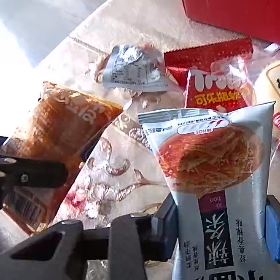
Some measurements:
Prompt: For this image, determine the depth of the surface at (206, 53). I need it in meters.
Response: Around 0.257 m

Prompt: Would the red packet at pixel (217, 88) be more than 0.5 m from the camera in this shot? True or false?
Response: False

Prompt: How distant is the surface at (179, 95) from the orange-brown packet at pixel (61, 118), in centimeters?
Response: Around 10.6 cm

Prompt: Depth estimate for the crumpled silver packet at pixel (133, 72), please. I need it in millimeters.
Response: Around 275 mm

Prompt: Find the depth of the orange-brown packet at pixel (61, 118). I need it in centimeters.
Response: Around 22.3 cm

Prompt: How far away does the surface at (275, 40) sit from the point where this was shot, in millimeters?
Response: Around 265 mm

